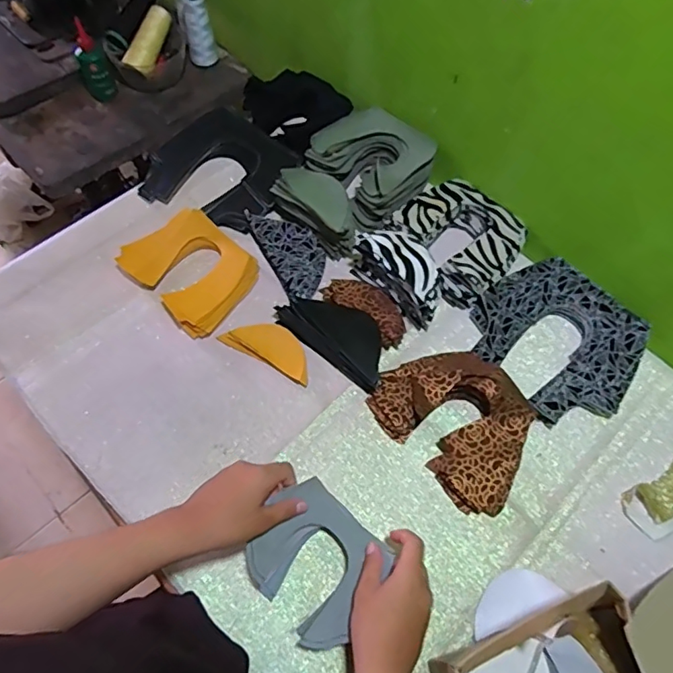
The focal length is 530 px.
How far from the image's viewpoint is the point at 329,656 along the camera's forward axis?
0.512 metres

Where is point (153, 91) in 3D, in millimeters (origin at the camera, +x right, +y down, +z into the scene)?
(-298, -399, 868)

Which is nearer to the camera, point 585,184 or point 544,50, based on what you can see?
point 544,50

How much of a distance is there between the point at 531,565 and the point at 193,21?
0.907m

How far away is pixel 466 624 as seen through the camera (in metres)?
0.533

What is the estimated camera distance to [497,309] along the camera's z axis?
66.6 cm

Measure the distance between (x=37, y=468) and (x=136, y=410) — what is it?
94.2cm

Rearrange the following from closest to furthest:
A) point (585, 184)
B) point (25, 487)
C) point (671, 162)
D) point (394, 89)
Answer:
point (671, 162), point (585, 184), point (394, 89), point (25, 487)

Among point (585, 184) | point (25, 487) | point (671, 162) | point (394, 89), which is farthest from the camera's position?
point (25, 487)

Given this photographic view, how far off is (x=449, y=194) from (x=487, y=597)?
498 mm

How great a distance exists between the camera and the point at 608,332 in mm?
658

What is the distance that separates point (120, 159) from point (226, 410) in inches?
18.62

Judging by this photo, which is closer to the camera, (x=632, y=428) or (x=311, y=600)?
(x=311, y=600)

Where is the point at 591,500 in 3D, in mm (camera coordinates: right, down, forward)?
(286, 184, 598)

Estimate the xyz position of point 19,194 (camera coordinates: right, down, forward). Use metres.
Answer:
(-0.920, -0.411, 1.543)

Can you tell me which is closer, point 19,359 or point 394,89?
point 19,359

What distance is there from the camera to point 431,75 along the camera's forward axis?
0.685 meters

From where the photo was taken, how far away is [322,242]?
0.725 m

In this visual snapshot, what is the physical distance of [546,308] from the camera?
2.242 feet

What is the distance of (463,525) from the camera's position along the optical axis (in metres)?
0.573

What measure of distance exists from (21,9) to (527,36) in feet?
2.782

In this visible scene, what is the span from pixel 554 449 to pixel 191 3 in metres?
0.835

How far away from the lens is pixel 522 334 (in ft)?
2.254
